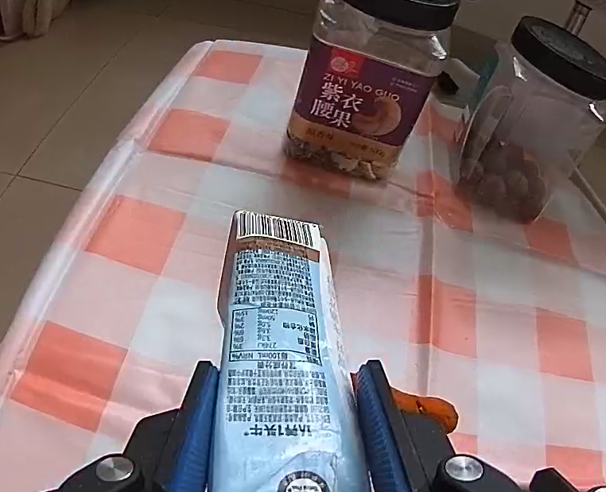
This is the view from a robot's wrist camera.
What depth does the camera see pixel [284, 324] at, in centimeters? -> 12.2 cm
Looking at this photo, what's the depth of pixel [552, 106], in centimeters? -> 33.4 cm
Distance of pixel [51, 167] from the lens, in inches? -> 27.8 in
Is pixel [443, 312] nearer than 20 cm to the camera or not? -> no
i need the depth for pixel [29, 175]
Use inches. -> 27.1 in
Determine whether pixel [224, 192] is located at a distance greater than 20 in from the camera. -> no
